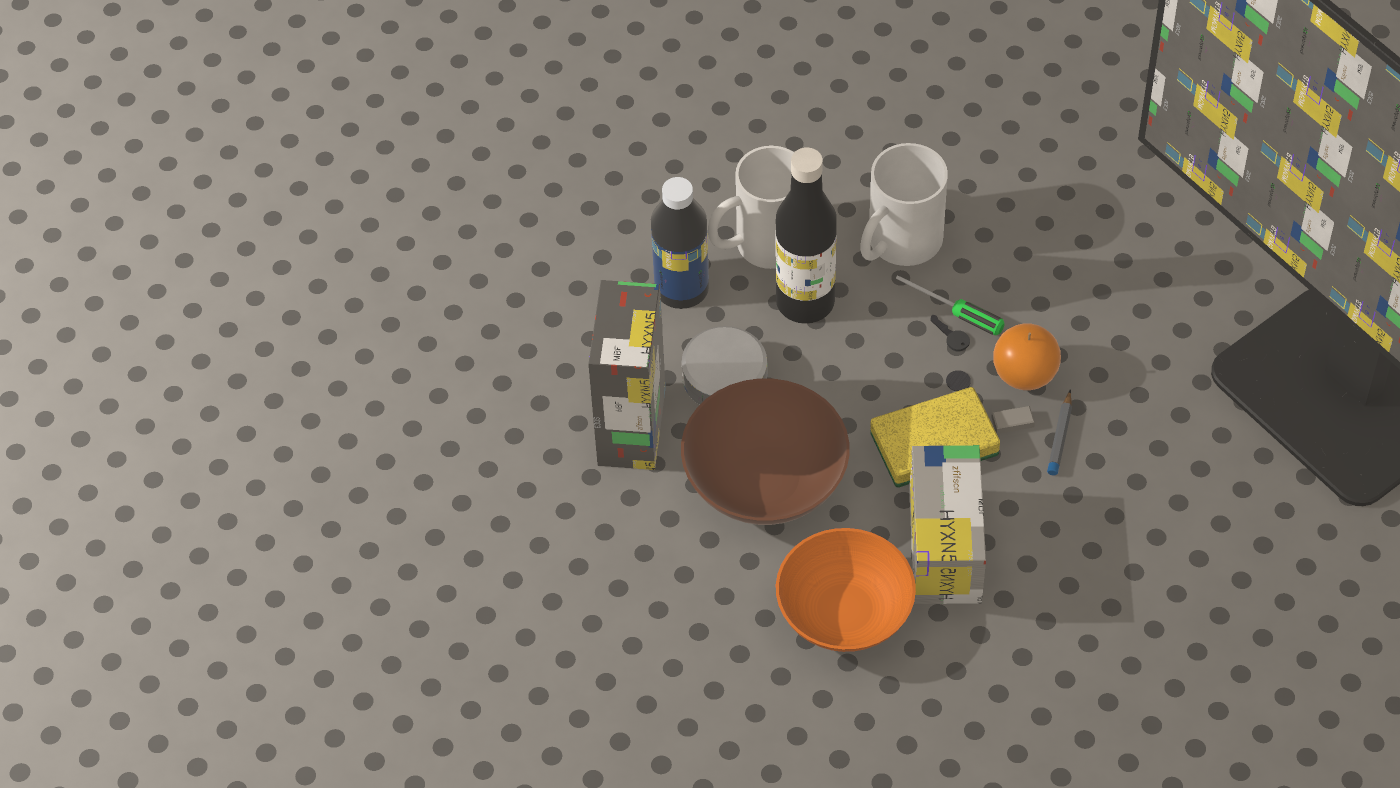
Checking: how far is the can at (721,361) from my camera right now in m? Round it. Use a full sentence. -> In this image, the depth of the can at (721,361) is roughly 3.2m.
What's the distance between the pencil at (1060,436) and the bowl at (845,589) in m? Round it. Use a full sentence. -> The straight-line distance between the pencil at (1060,436) and the bowl at (845,589) is 0.3m.
Along the viewing direction, how far away is the bowl at (845,589) in m? Round it. Use a full sentence. -> The bowl at (845,589) sits 3.0m from the camera.
need distance the point at (1133,334) to the point at (755,184)
(Unit: m) Round it. Use a full sentence. -> Measured in 3D, the distance from the point at (1133,334) to the point at (755,184) is 0.4m.
I'd like the distance from the camera to the point at (1133,334). (Unit: m) Round it. Use a full sentence. -> The point at (1133,334) appears at a camera distance of 3.2m.
